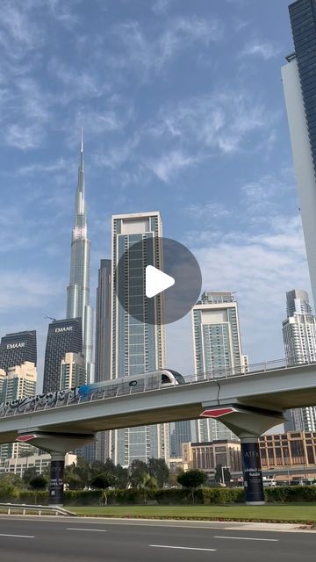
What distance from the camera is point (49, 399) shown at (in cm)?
6112

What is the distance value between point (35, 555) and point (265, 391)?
102 feet

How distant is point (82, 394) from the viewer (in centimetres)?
5772

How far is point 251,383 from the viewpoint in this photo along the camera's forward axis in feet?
146

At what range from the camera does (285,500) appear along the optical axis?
47.5 m

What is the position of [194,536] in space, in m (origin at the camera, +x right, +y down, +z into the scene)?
(1.41, 9.87, 19.08)

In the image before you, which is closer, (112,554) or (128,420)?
(112,554)

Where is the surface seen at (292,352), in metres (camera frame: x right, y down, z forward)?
(12.49, 6.63, 45.84)

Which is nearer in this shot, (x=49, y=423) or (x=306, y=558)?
(x=306, y=558)

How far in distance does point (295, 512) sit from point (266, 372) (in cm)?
1407

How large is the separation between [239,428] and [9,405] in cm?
3468

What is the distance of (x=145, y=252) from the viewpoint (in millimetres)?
54812

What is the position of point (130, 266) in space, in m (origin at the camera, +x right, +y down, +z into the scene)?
(-3.90, -2.05, 69.81)

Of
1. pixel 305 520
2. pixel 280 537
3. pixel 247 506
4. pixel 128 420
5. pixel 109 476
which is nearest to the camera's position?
pixel 280 537

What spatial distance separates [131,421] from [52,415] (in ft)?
31.4

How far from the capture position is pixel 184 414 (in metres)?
54.7

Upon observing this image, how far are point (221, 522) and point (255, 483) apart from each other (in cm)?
1922

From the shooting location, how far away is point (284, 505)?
4000 cm

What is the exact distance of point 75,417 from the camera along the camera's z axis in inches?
2242

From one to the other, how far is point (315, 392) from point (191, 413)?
1552 cm

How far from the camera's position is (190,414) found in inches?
2151

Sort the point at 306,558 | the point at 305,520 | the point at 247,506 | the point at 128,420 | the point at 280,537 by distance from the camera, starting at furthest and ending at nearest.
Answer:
the point at 128,420, the point at 247,506, the point at 305,520, the point at 280,537, the point at 306,558

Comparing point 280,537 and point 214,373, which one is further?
point 214,373
